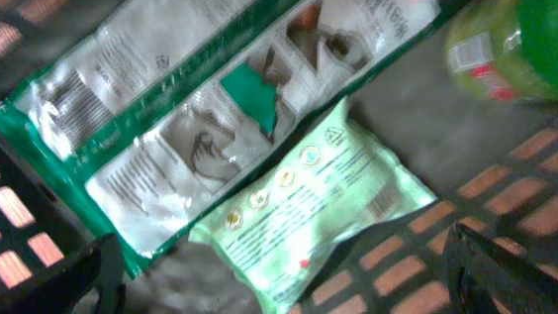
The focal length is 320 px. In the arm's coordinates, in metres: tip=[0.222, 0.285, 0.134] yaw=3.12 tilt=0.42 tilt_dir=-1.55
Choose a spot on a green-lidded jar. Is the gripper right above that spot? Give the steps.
Green-lidded jar: at (519, 35)
Spot straight below the gripper: (277, 190)
Gap right in the picture ≈ 0.116 m
Gap up in the picture ≈ 0.082 m
Picture right, in the arm's axes = (cos(yaw), sin(yaw)) = (cos(3.12), sin(3.12)) = (-1.000, 0.022)
Picture up, in the arm's axes = (-sin(yaw), cos(yaw)) = (-0.022, -1.000)
Move = gap right × picture right + gap up × picture up = 0.116 × (-1.000, 0.022) + 0.082 × (-0.022, -1.000) = (-0.118, -0.079) m
Goal = tip + move = (0.222, 0.285) + (-0.118, -0.079) = (0.104, 0.206) m
Length of the move = √((-0.118)² + (-0.079)²) = 0.142 m
Lined up (within 0.02 m)? 0.142 ≥ 0.02, so no
